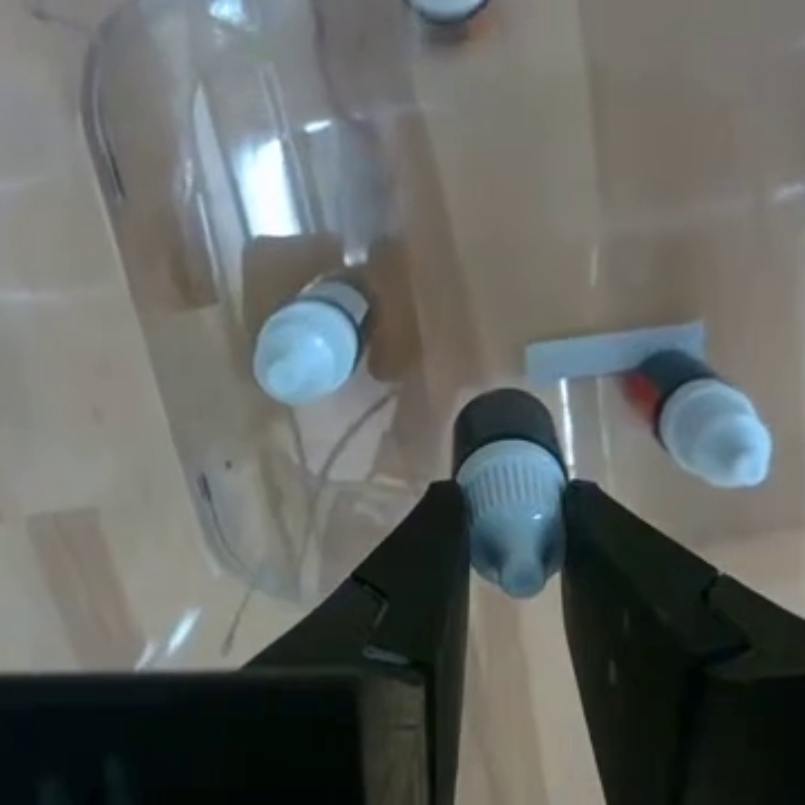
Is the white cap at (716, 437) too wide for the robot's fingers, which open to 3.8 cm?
no
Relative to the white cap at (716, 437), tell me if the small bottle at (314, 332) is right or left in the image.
left
